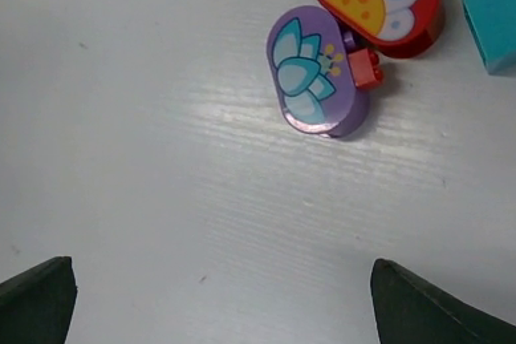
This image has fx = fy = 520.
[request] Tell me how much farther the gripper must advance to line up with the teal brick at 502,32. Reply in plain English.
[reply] 111 millimetres.
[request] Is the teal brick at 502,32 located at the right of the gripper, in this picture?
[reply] yep
